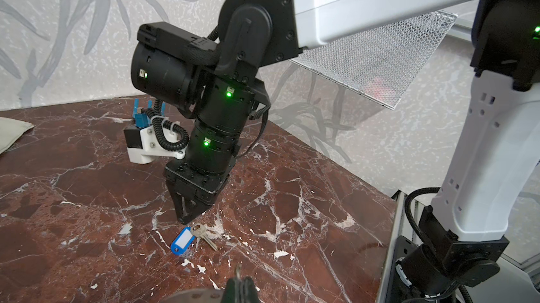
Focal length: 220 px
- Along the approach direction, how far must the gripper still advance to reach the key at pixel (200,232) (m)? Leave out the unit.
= 0.204
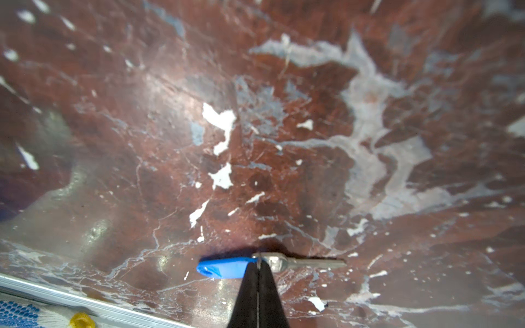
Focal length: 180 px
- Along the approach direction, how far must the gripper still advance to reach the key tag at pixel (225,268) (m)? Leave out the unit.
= 0.013
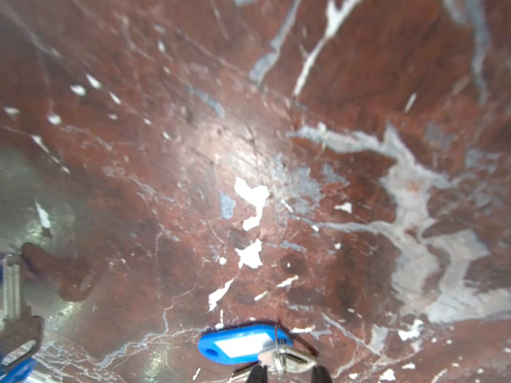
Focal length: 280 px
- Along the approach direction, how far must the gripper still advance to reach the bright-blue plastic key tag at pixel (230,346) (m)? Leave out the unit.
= 0.029
